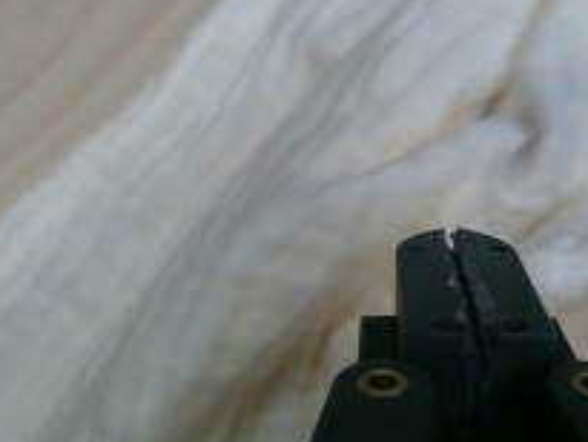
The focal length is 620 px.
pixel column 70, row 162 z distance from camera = 0.174 m
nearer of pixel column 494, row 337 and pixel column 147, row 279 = Pixel column 494, row 337
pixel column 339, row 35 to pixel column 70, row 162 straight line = 0.085 m
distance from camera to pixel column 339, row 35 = 0.194 m
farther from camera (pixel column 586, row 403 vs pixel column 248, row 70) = Pixel column 248, row 70
